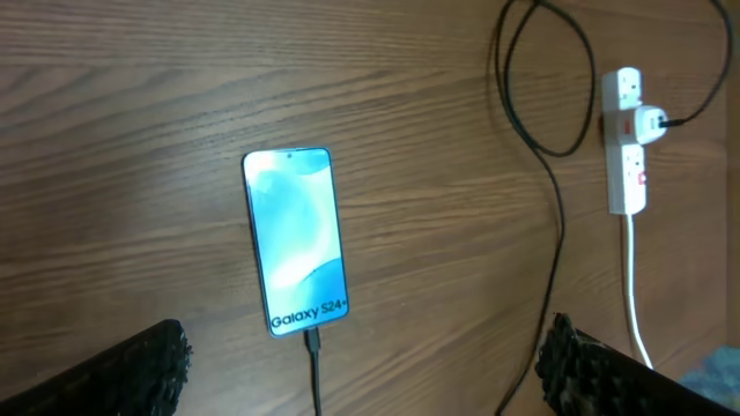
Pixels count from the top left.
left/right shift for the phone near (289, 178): left by 6.8 cm
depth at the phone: 31.8 cm
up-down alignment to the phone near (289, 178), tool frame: down by 4.5 cm
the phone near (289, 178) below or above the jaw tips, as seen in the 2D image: above
